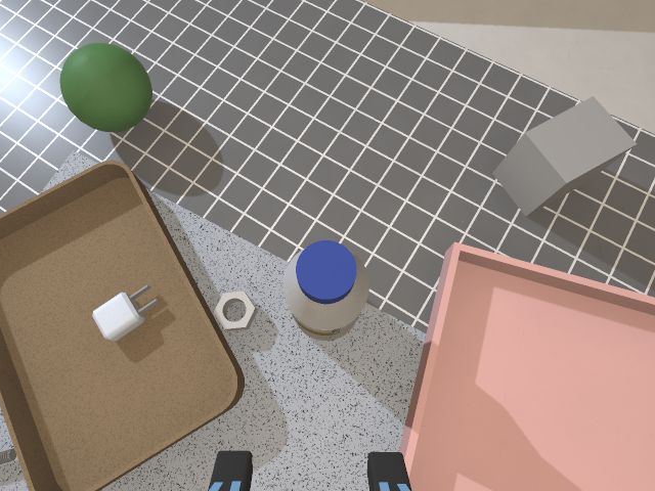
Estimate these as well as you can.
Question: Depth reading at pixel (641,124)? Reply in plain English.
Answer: 41.9 inches or so.

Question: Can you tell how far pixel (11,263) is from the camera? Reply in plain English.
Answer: About 12.7 inches.

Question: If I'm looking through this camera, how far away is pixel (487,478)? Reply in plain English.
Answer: 11.2 inches from the camera.

